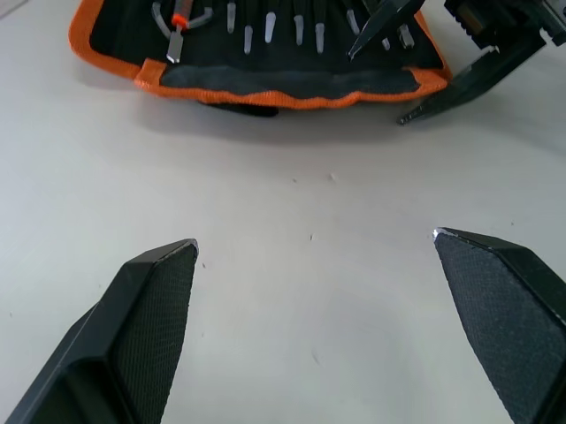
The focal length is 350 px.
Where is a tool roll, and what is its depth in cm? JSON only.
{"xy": [240, 79], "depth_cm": 16.8}
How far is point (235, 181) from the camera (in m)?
0.160
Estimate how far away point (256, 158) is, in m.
0.169
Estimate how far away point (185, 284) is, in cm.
9.1
